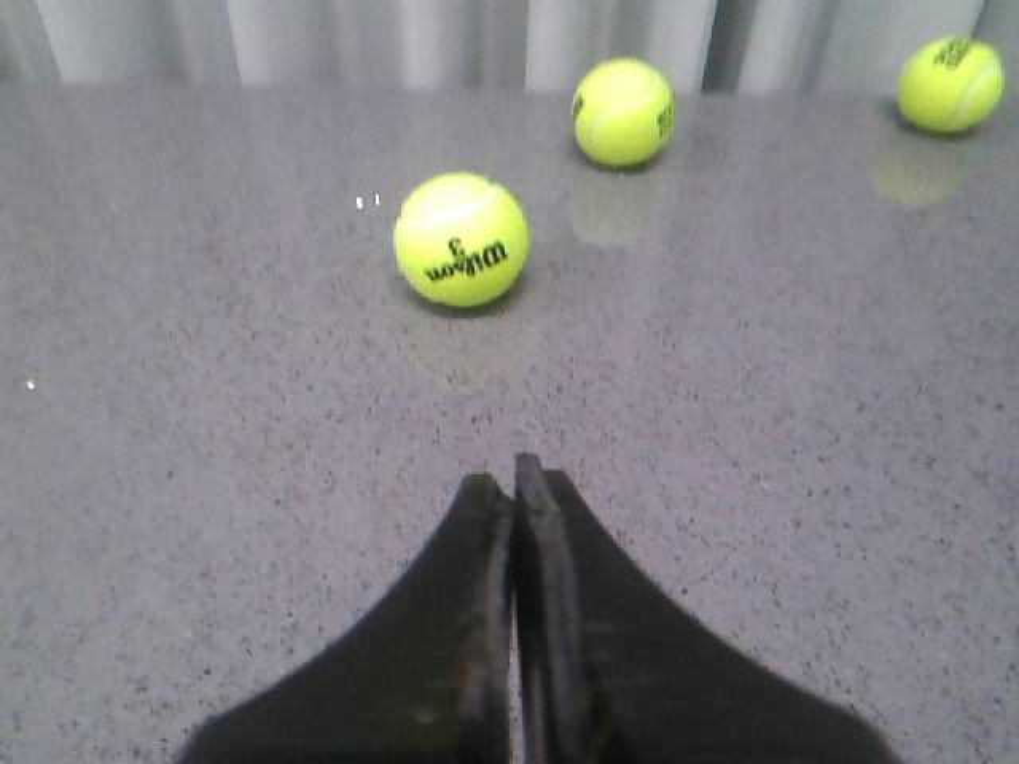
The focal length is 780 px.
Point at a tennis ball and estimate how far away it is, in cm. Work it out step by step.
Pixel: (462, 226)
Edges: (460, 172), (460, 306)
Apparent size = 306 - 172 = 134 px
Actual size ~ 6.7 cm
Depth = focal length * actual size / apparent size = 780 * 6.7 / 134 = 39.0 cm
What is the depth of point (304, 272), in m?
0.44
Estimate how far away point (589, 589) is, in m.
0.08
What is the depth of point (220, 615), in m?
0.28
